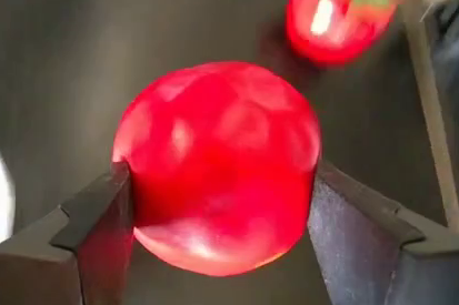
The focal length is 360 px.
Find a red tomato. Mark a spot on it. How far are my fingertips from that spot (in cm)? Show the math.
Where the fingertips would meet: pixel (220, 181), depth ≈ 11.0 cm
Red tomato: pixel (218, 165), depth ≈ 8.7 cm
Forward = object depth - fingertip depth = 8.7 - 11.0 = -2.3 cm
Right of the fingertips ≈ -0.2 cm
Down from the fingertips ≈ -0.8 cm
Straight-line distance = √(forward² + right² + down²) = √((-2.3)² + (-0.2)² + (-0.8)²) = 2.4 cm
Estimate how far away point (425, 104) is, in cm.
30.2
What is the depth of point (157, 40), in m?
0.253
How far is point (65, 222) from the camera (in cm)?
6.7
